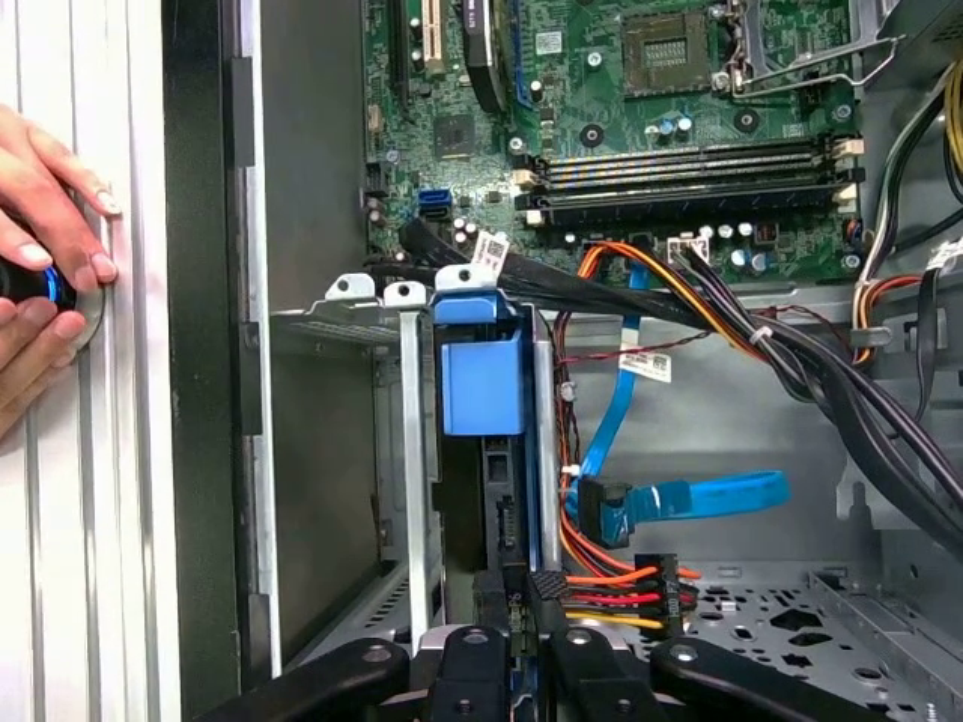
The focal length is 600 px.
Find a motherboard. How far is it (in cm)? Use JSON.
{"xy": [560, 127], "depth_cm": 30.6}
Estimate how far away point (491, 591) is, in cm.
14.7
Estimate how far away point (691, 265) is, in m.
0.260
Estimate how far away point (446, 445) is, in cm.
17.3
